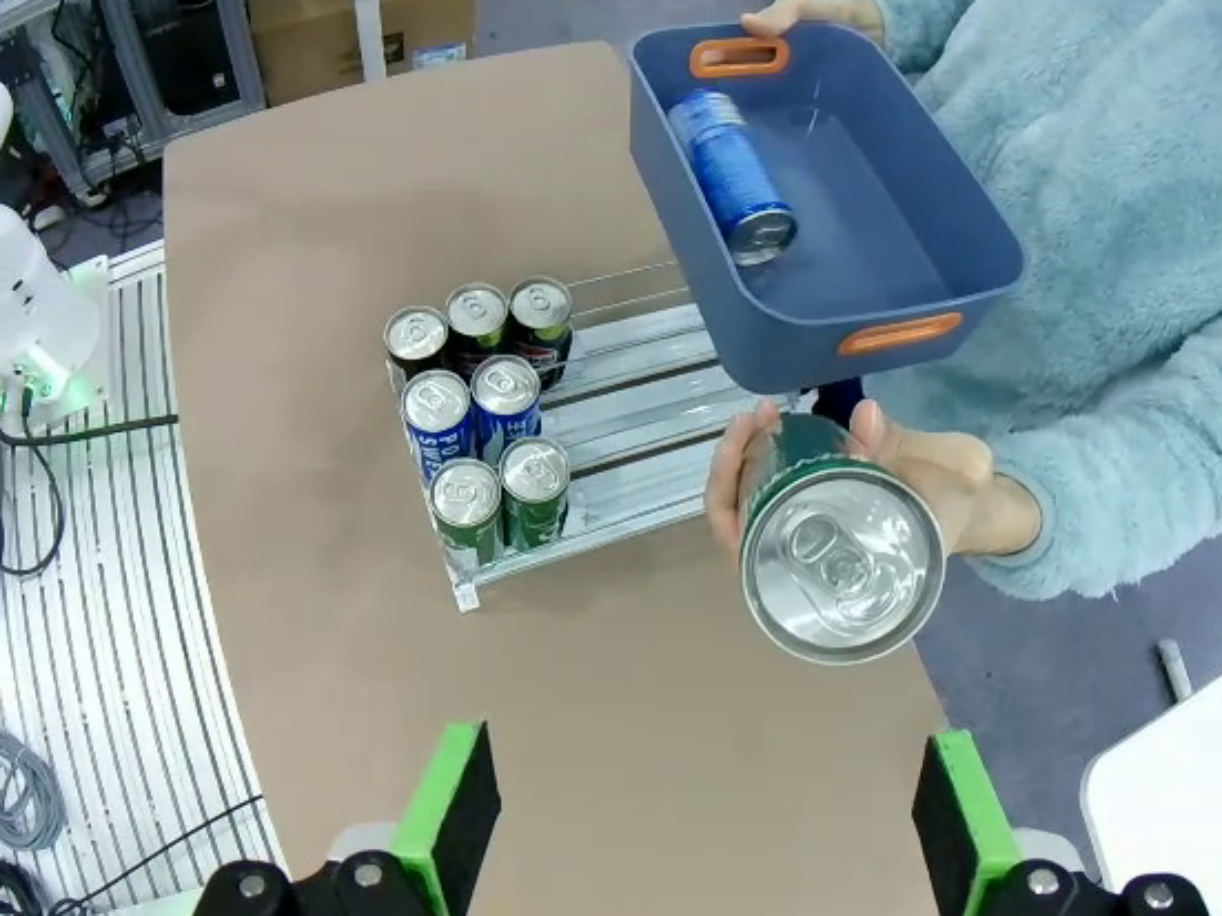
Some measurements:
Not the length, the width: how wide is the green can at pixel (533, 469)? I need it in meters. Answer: 0.045
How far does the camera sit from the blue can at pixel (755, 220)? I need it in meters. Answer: 0.478
